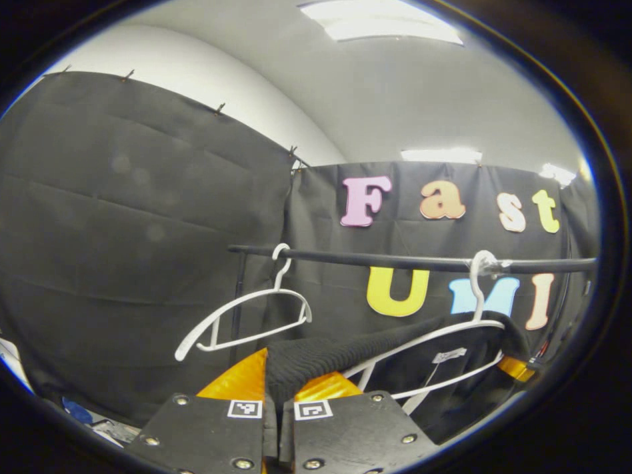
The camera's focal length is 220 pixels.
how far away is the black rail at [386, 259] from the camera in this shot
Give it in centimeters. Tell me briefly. Relative to the camera, the black rail at [386, 259] sits at a depth of 27.1 centimetres.
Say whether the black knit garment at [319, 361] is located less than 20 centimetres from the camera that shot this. Yes
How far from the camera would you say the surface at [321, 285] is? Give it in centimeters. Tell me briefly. The surface at [321, 285] has a depth from the camera of 101.7 centimetres.
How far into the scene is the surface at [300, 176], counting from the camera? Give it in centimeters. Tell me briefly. The surface at [300, 176] is at a depth of 128.1 centimetres.
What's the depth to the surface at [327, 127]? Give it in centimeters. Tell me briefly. The surface at [327, 127] is at a depth of 228.3 centimetres.
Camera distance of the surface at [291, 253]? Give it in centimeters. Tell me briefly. The distance between the lens and the surface at [291, 253] is 35.8 centimetres.
